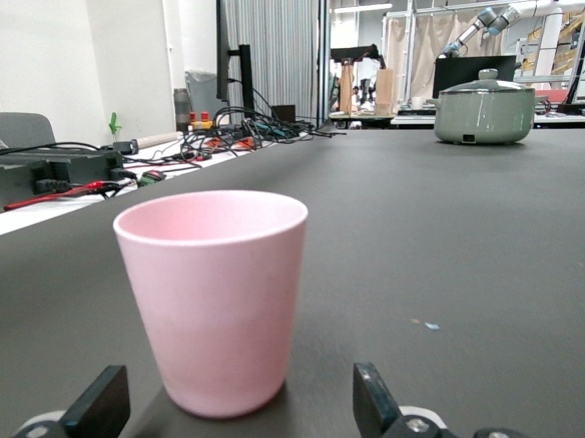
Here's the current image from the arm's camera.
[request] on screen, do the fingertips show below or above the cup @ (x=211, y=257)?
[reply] below
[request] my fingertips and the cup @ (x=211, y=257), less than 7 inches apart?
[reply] yep
